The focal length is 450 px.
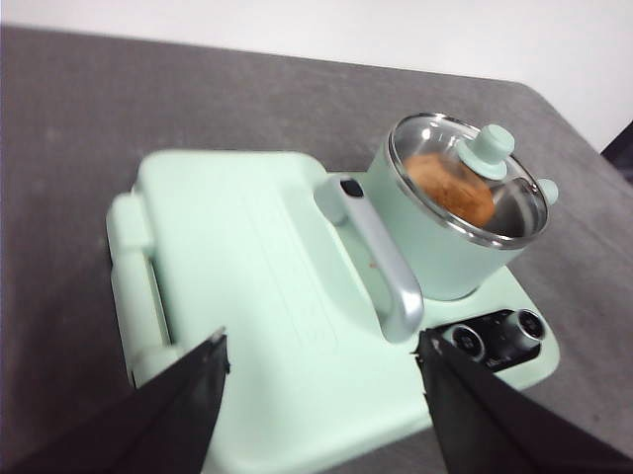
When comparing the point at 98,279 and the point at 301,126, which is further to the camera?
the point at 301,126

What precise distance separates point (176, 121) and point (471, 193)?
1.098 ft

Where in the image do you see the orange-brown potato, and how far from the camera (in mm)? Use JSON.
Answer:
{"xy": [450, 188], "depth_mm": 396}

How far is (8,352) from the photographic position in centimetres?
30.6

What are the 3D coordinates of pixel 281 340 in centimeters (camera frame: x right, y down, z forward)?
(-2.7, 6.6, 28.9)

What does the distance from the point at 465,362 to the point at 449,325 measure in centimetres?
30.5

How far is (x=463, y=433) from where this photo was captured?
0.09m

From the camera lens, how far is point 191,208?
1.090ft

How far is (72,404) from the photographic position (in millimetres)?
301

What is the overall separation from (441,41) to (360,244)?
0.61m

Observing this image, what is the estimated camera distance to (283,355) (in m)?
0.28

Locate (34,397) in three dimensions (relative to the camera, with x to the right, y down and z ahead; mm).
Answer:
(-190, 105, 295)

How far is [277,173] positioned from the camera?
0.39 metres

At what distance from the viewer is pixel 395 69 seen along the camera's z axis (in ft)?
2.66

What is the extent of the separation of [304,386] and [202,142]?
1.086ft

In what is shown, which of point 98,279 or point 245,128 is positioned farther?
point 245,128

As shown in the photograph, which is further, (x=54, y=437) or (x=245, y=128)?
(x=245, y=128)

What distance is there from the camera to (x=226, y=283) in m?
0.30
